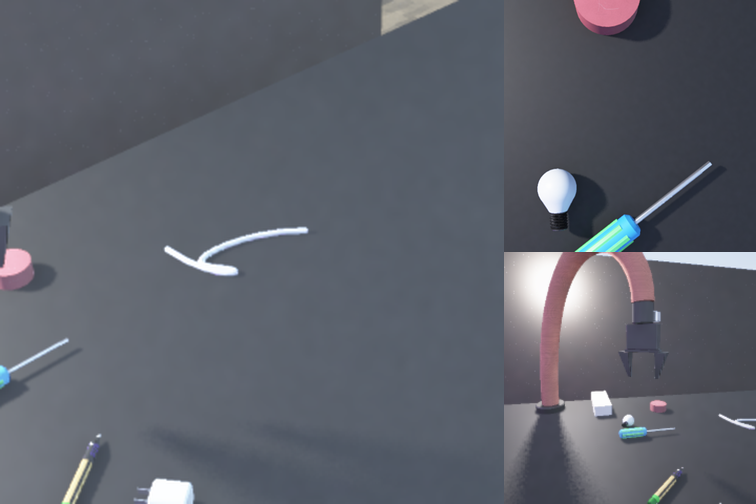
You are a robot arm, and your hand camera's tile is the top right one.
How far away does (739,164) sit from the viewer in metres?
0.281

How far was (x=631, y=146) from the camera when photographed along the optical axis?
0.275 metres

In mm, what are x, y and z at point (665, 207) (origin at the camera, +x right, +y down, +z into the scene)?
(29, 67, 276)

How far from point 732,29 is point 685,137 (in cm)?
9.8

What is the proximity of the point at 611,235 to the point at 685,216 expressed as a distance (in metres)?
0.065

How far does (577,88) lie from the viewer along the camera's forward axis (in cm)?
27.2

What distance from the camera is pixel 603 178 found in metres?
0.273

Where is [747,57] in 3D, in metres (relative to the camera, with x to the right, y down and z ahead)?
(0.097, -0.056, 0.282)

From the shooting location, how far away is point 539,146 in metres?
0.269

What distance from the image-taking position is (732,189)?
280 millimetres

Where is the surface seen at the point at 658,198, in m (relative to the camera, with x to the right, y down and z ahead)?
(0.023, 0.060, 0.276)

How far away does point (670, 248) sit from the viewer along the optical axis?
276mm

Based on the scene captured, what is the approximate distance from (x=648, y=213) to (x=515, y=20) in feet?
0.626

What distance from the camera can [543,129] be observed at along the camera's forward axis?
0.885 feet

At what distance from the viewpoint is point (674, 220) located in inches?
10.88
